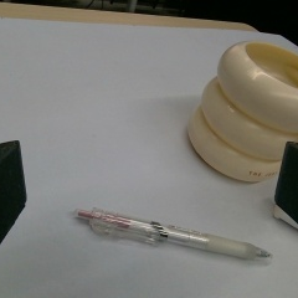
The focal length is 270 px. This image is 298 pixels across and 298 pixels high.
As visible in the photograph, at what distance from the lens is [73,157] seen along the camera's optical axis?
22.3cm

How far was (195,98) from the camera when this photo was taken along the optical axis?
34.4 cm

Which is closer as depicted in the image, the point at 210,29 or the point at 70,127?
the point at 70,127

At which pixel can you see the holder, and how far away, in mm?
(267, 117), 206 mm

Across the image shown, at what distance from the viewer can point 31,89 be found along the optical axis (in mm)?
264

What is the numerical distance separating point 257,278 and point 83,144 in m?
0.172

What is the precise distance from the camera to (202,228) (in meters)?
0.214

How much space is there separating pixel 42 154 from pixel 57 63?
0.462ft

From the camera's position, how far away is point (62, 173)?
20.9 cm

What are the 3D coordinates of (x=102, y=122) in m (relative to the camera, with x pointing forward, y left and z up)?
(0.263, 0.046, 0.026)

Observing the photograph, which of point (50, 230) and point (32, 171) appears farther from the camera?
point (32, 171)

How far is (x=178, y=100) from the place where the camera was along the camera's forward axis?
33.0cm

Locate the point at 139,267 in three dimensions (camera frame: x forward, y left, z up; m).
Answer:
(0.177, 0.006, -0.078)

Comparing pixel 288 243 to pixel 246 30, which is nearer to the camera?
pixel 288 243

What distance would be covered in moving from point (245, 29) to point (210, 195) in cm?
55.9

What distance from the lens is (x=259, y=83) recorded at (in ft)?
0.662

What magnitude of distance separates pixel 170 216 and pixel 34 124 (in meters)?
0.142

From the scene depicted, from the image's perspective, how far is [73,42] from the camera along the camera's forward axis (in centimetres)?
35.1
